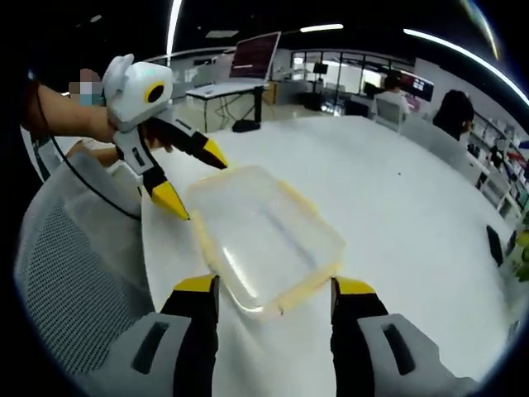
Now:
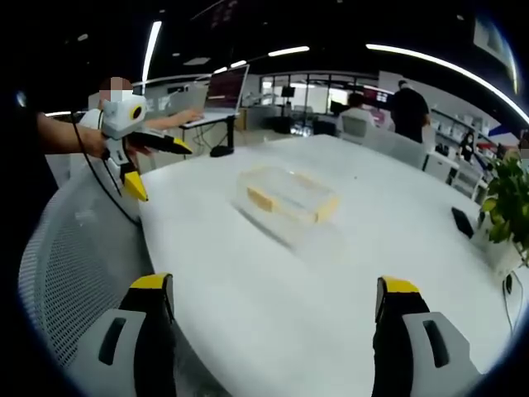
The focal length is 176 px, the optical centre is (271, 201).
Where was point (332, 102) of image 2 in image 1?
[366, 83]
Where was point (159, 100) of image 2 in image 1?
[186, 72]
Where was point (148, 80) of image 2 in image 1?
[173, 53]
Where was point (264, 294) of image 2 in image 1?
[279, 335]
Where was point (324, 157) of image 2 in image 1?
[363, 143]
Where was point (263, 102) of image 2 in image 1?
[294, 78]
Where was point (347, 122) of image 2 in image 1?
[382, 106]
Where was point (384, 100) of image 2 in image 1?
[421, 88]
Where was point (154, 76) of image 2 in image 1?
[179, 49]
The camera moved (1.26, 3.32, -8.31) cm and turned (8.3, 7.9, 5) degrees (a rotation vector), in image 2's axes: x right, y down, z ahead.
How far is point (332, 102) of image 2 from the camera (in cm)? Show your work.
In image 1: (366, 83)
Lens distortion: too large to triangulate
Depth by eye ~ 420.8 cm
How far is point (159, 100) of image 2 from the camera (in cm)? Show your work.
In image 1: (186, 72)
Lens distortion: too large to triangulate
Depth by eye ~ 402.3 cm
